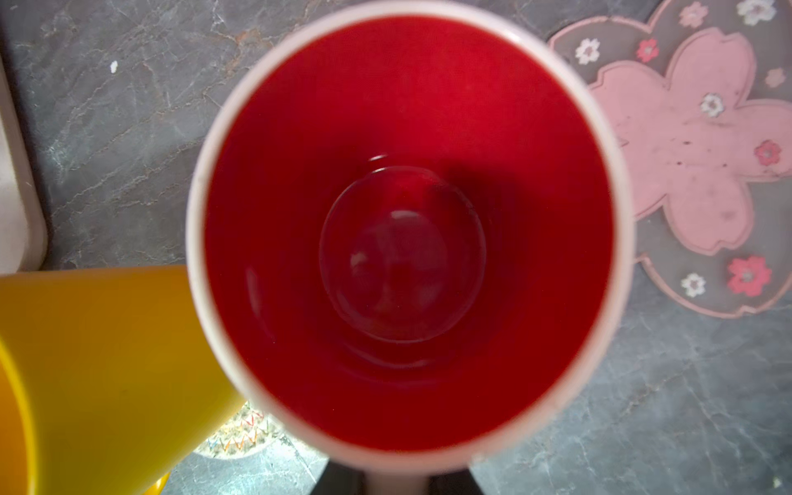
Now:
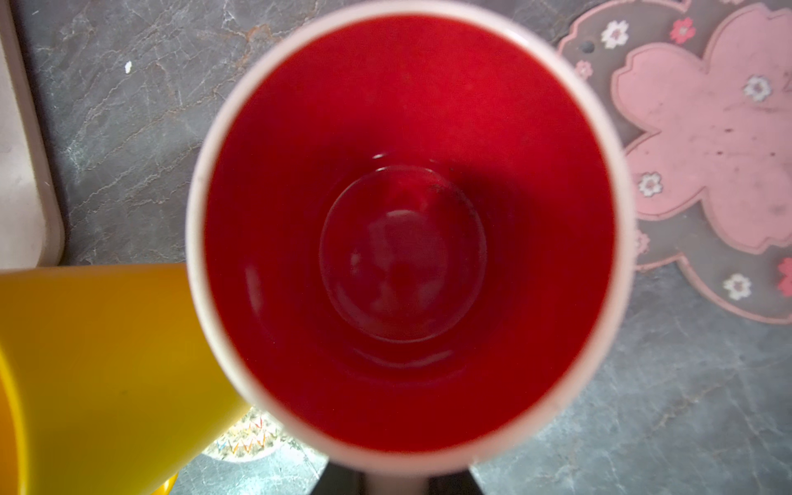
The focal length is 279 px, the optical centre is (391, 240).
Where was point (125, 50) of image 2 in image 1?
[110, 50]
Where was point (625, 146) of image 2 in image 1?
hidden
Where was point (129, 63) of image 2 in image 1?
[115, 63]
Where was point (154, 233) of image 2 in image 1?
[142, 234]
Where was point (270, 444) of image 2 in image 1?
[261, 441]
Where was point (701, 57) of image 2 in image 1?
[663, 75]
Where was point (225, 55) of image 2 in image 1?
[214, 57]
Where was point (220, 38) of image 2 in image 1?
[210, 41]
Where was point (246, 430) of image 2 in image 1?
[238, 428]
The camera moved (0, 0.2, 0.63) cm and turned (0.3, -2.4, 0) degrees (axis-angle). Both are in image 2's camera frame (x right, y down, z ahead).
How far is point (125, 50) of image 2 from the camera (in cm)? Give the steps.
Same point in image 1: (110, 50)
Lens distortion: small, but non-square pixels can throw off triangulation
Depth: about 18.8 cm
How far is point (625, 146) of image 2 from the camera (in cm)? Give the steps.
Same point in image 1: hidden, so can't triangulate
Depth: about 13.1 cm
